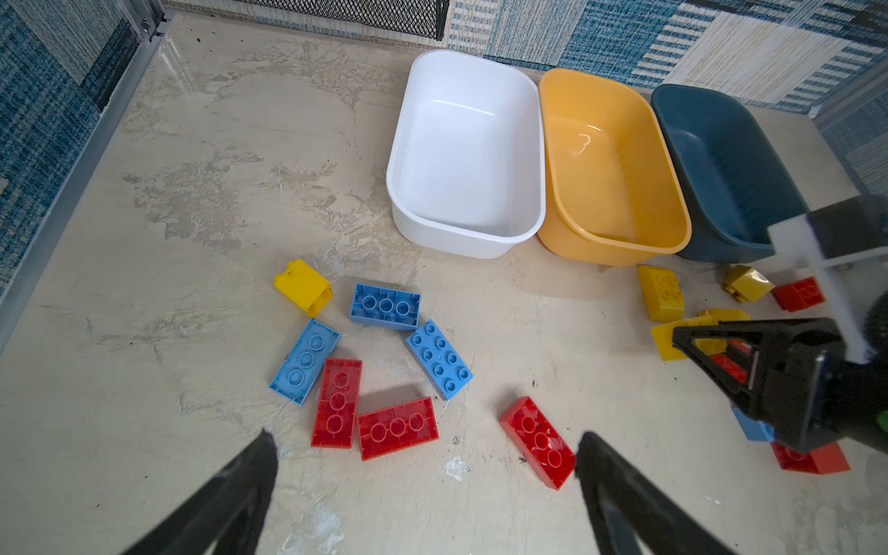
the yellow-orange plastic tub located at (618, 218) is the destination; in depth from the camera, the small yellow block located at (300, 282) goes farther
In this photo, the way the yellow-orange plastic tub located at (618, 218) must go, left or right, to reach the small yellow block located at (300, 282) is left.
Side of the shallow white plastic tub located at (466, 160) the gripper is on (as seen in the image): left
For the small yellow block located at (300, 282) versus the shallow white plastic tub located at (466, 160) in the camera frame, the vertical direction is down.
